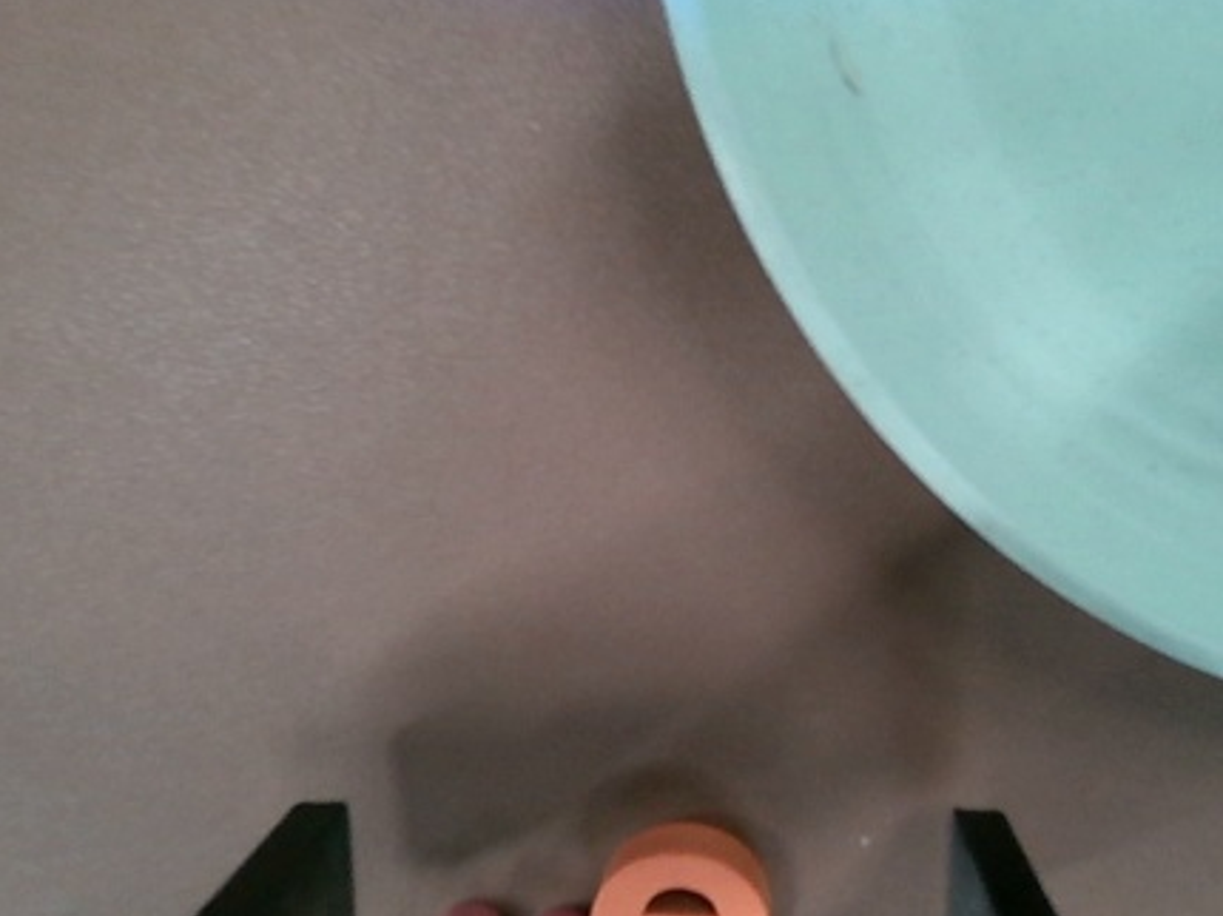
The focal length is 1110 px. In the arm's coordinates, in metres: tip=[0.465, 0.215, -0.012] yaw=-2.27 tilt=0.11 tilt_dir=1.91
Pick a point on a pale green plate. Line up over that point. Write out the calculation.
Pale green plate: at (1170, 109)
Spot straight below the gripper: (659, 843)
Offset right in the image ≈ 0.063 m
Offset up in the image ≈ 0.104 m
Image right, in the arm's axes = (cos(yaw), sin(yaw)) = (cos(-2.27), sin(-2.27)) = (-0.644, -0.765)
Image up, in the arm's axes = (-sin(yaw), cos(yaw)) = (0.765, -0.644)
Move = offset right * image right + offset up * image up = 0.063 * (-0.644, -0.765) + 0.104 * (0.765, -0.644) = (0.039, -0.115) m
Target = tip + move = (0.465, 0.215) + (0.039, -0.115) = (0.504, 0.100) m
Distance to move = sqrt(0.039^2 + (-0.115)^2) = 0.121 m
Lined up before the move (within 0.02 m)? 0.121 >= 0.02, so no
